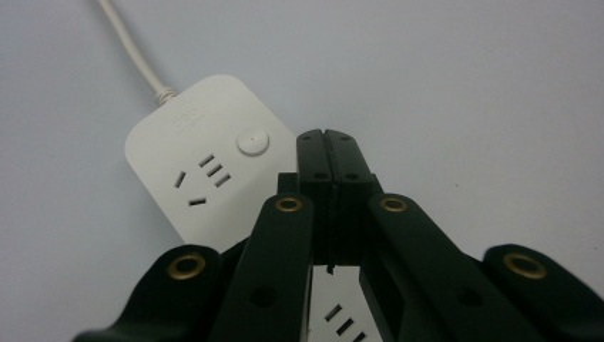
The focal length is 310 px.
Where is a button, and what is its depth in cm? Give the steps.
Pixel: (252, 138)
Edge pixels: (237, 142), (268, 142)
Apparent size = 268 - 237 = 31 px
Real size ~ 1.4 cm
Depth = focal length * real size / apparent size = 310 * 1.4 / 31 = 14.0 cm
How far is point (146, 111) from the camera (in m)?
0.188
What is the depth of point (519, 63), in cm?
19.7
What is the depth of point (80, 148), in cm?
18.1
